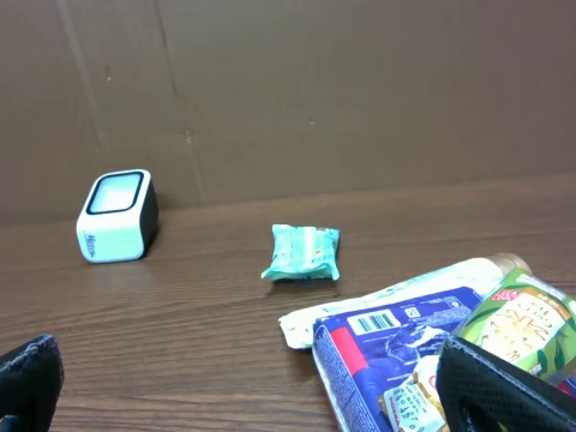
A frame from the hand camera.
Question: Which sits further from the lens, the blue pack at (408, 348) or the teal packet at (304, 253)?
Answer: the teal packet

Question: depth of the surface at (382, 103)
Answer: about 0.574 m

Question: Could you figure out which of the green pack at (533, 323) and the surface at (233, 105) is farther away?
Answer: the surface at (233, 105)

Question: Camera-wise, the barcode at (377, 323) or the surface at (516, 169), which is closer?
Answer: the barcode at (377, 323)

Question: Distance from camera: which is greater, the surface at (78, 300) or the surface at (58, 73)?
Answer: the surface at (58, 73)

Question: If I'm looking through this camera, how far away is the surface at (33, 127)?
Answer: about 0.598 m

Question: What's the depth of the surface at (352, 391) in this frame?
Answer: about 0.235 m

